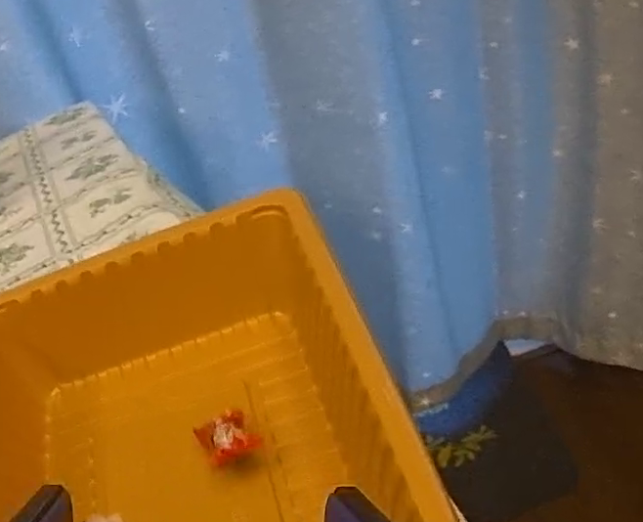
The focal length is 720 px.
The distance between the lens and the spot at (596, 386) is 50 in.
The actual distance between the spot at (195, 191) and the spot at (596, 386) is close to 32 in.
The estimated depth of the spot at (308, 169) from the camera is 39 in.
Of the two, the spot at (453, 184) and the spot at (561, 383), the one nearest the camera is the spot at (453, 184).
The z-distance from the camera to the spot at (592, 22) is 37 in.
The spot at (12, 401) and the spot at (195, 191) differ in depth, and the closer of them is the spot at (12, 401).
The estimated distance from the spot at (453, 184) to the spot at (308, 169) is 9 in.
